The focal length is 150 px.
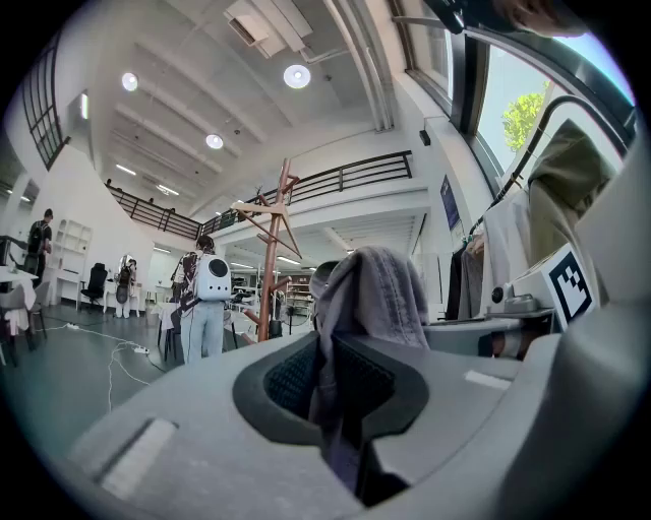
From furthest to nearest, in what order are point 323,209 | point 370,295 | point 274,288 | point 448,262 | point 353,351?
point 323,209
point 448,262
point 274,288
point 370,295
point 353,351

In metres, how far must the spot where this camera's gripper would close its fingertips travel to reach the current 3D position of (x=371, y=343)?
0.034

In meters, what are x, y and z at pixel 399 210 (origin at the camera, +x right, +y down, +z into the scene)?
(1.144, -0.743, 2.156)

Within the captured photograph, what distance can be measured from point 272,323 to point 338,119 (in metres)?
4.723

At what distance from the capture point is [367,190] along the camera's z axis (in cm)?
234.0

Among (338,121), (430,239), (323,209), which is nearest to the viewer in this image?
(430,239)

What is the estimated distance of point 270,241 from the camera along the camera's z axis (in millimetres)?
527

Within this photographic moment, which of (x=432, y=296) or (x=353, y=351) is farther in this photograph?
(x=432, y=296)

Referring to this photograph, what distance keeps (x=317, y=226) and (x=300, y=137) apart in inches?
115.21

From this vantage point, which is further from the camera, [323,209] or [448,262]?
[323,209]

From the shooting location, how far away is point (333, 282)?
4.23 inches

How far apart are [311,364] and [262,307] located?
44.1 cm

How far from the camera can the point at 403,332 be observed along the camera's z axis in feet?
0.316

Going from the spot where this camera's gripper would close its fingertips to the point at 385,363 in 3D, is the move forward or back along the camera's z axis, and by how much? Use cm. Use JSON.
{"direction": "back", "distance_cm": 5.0}

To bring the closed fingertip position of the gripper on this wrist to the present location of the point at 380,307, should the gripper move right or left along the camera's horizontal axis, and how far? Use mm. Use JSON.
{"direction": "right", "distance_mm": 31}

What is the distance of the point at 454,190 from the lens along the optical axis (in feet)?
3.203

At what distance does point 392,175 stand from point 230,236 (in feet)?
13.591

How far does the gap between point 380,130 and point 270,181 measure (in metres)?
3.280

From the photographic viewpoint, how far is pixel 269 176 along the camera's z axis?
412.3 centimetres

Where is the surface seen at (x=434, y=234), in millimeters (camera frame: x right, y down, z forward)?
(1550, -353, 1872)

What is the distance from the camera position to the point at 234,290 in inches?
139.05

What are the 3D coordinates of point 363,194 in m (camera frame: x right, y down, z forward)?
(0.640, -1.058, 2.353)

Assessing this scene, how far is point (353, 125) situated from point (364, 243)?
3.110 metres

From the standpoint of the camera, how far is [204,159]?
3867 mm

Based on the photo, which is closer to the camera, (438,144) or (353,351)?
(353,351)

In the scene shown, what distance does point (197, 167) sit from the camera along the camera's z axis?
4.049m

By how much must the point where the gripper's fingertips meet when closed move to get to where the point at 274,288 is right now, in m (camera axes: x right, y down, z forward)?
(-0.175, 0.046, 0.384)
